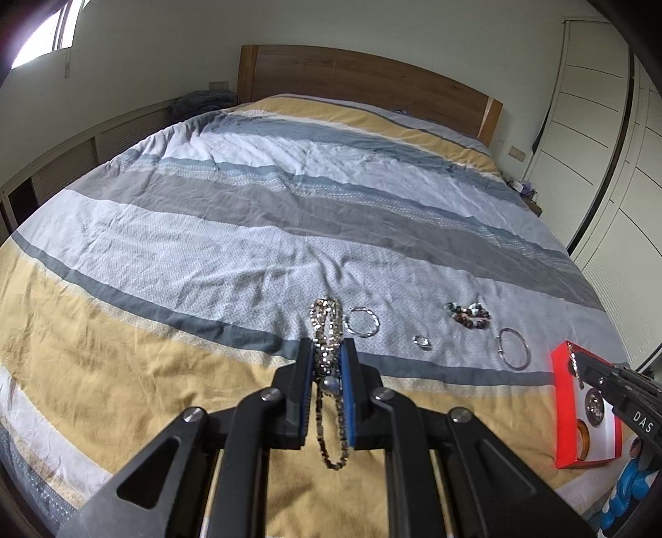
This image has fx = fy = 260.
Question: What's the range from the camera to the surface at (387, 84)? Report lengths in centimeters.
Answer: ~127 centimeters.

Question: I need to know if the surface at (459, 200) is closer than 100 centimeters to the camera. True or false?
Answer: True.

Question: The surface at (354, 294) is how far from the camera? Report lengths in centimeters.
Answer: ~31 centimeters.

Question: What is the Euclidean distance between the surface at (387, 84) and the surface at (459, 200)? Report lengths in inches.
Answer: ~47 inches.

